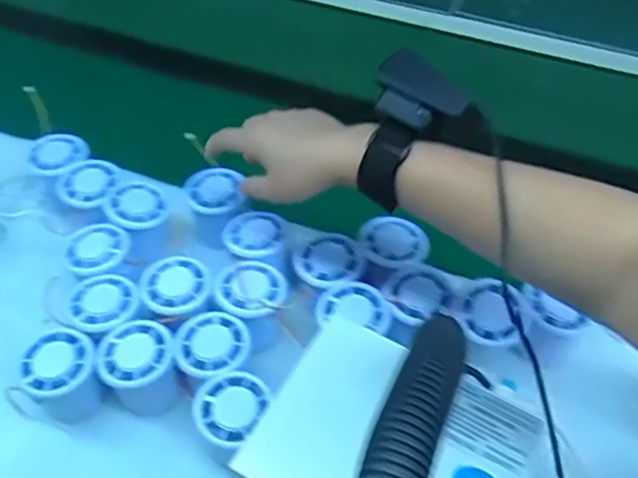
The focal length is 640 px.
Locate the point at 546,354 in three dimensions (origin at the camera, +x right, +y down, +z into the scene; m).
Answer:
(0.183, 0.093, 0.516)

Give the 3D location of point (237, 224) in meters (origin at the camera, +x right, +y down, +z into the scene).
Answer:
(-0.071, -0.013, 0.560)

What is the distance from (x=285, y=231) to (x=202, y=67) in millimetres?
347

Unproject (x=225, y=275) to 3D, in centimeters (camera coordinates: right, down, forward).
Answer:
(-7.6, 3.0, 52.3)

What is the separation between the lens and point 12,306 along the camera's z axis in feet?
1.874

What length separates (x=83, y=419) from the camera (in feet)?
1.668

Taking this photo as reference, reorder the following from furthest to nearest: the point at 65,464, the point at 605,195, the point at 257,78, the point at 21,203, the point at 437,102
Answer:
the point at 257,78 → the point at 21,203 → the point at 65,464 → the point at 437,102 → the point at 605,195

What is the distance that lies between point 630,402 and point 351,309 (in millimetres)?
229

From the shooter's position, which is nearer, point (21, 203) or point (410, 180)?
point (410, 180)

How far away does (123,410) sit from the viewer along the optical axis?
1.672ft

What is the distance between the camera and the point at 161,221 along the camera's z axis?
569 mm

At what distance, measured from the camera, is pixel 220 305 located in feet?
1.663

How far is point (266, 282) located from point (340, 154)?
15.1 cm

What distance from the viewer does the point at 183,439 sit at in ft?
1.629

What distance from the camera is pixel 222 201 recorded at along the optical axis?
0.584 metres

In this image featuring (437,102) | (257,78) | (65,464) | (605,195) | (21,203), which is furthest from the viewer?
(257,78)

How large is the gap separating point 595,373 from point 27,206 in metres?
0.510

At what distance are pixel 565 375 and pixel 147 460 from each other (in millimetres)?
335

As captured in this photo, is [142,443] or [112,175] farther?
[112,175]

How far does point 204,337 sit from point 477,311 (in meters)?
0.213

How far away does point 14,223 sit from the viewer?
1.908 ft

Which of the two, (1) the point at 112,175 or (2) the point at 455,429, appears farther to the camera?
(1) the point at 112,175

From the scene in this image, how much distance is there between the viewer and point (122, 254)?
54.5 centimetres
